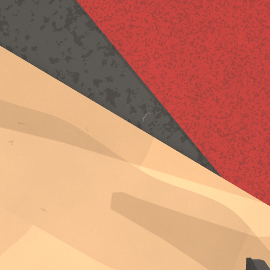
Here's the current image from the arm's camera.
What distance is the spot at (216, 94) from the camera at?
Around 90.3 centimeters.
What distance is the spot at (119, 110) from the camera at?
Around 17.9 centimeters.
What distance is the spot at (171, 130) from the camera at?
Around 18.0 centimeters.
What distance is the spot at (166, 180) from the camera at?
Around 17.6 centimeters.
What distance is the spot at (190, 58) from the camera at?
Around 90.5 centimeters.
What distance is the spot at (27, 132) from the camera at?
Around 17.3 centimeters.
